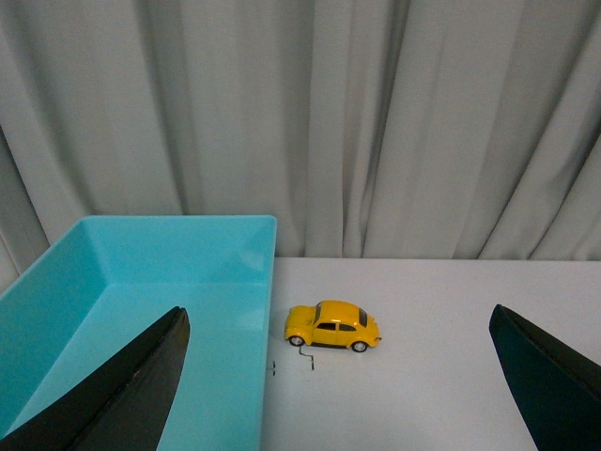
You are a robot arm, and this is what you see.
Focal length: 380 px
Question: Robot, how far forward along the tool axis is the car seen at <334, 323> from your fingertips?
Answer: approx. 0.214 m

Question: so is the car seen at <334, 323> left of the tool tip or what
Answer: no

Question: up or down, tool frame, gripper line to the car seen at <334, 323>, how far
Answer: down: 0.211 m

